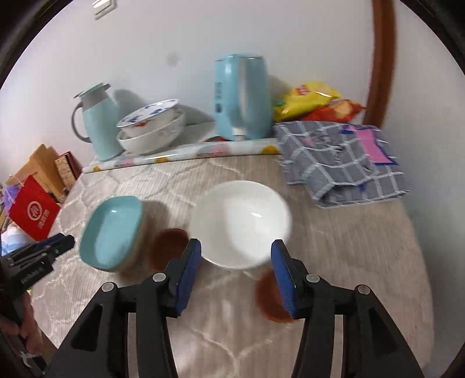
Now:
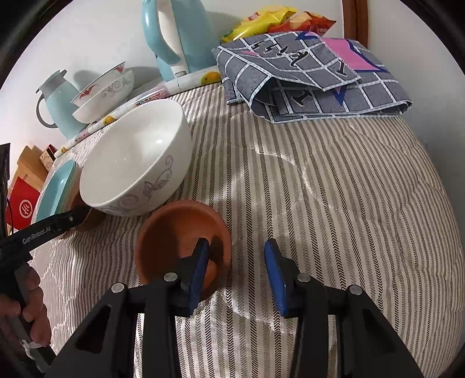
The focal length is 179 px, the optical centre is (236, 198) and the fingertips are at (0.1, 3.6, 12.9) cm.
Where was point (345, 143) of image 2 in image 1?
[361, 223]
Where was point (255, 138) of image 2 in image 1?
[309, 218]
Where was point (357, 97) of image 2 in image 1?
[374, 187]
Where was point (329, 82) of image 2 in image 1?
[358, 176]
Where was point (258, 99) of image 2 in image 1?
[320, 195]
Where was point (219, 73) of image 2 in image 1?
[277, 149]
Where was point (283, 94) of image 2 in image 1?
[331, 189]
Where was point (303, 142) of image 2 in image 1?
[338, 223]
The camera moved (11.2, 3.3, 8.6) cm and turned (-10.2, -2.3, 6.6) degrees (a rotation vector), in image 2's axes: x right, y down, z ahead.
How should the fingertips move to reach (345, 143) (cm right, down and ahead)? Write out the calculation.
Same point in image 1: (361, 223)
Lens distortion: too large to triangulate
Depth ≈ 15.7 cm
Right of the camera ≈ 11.5 cm
Down from the camera ≈ -5.7 cm
Offset = (right, down, depth) - fingertips = (11.5, -5.7, 15.7) - (0.1, 3.6, 12.9) = (11.4, -9.3, 2.8) cm
Is that point where the fingertips would close? no
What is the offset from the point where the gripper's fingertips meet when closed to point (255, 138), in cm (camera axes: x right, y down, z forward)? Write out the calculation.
Same point in image 1: (309, 218)
Lens distortion: too large to triangulate
Depth ≈ 18.0 cm
Right of the camera ≈ 2.0 cm
Down from the camera ≈ -6.3 cm
Offset = (right, down, depth) - fingertips = (2.0, -6.3, 18.0) - (0.1, 3.6, 12.9) = (1.9, -9.9, 5.1) cm
Is that point where the fingertips would close? no
